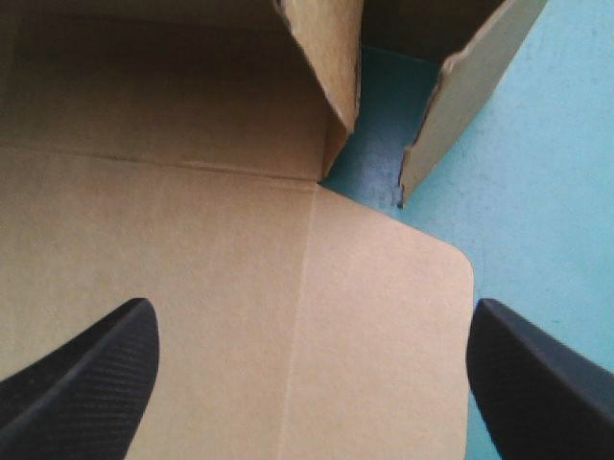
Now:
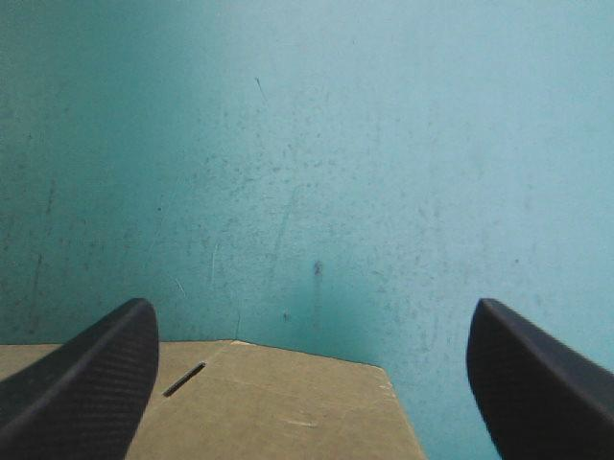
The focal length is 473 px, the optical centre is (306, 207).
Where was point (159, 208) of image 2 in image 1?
out of view
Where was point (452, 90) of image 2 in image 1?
out of view
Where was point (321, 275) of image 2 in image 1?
out of view
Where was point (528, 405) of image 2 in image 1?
on the gripper
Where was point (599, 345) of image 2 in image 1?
out of view
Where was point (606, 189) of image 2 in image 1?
out of view
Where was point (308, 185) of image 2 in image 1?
out of view
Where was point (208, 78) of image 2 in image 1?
out of view
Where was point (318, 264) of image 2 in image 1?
out of view
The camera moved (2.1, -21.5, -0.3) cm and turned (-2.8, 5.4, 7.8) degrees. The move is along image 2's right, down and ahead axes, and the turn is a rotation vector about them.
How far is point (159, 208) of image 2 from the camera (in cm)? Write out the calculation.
Same point in image 1: out of view, so can't triangulate
Depth by eye ≈ 33.4 cm
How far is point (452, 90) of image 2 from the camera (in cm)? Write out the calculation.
Same point in image 1: out of view, so can't triangulate
Depth by eye ≈ 34.0 cm
